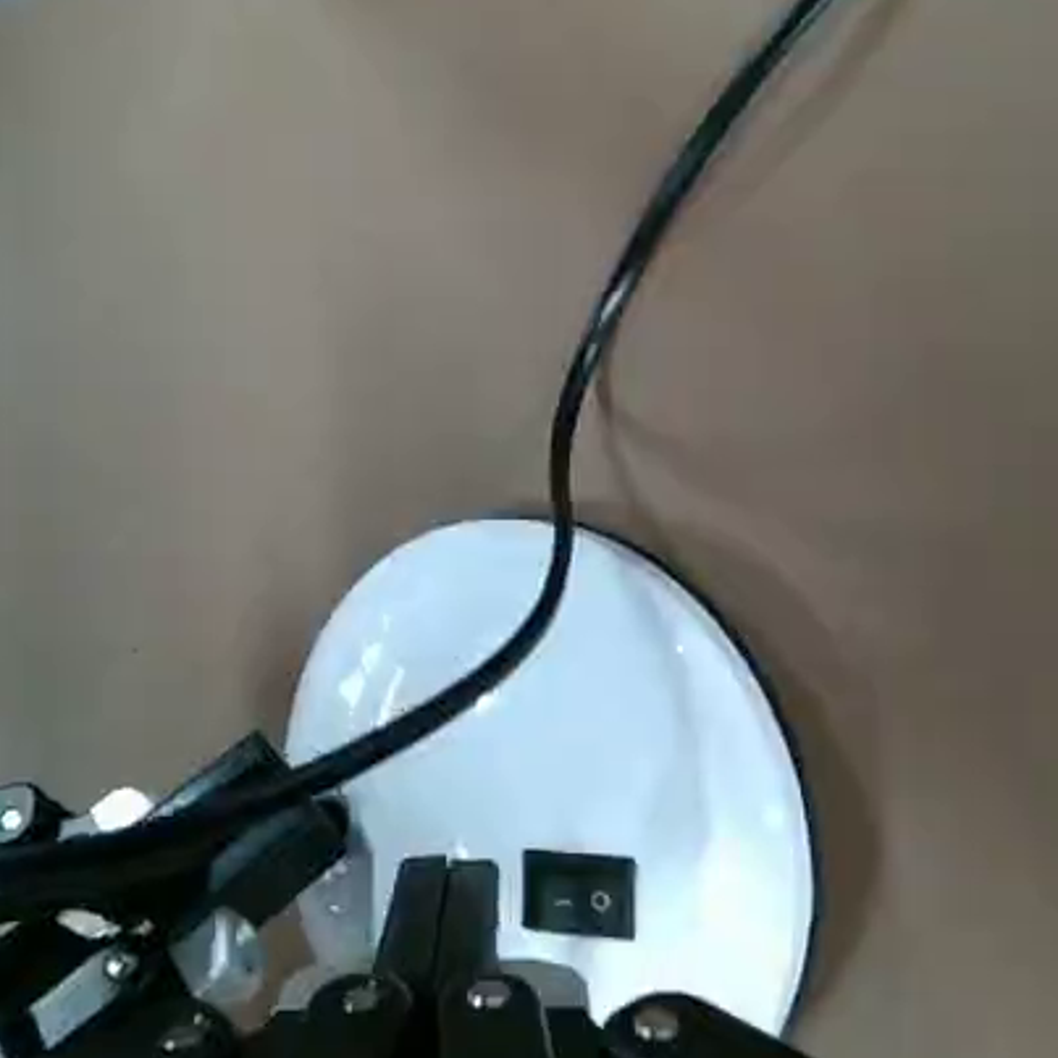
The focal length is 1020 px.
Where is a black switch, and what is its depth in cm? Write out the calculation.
Location: (586, 899)
Edge pixels: (524, 892), (634, 897)
Span in the image = √((634 - 524)² + (897 - 892)²) = 110 px
Actual span ≈ 2.5 cm
Depth = focal length · actual span / span in the image = 1020 · 2.5 / 110 = 23.2 cm
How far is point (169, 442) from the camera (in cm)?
29.7
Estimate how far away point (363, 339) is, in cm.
26.0
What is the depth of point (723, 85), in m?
0.210
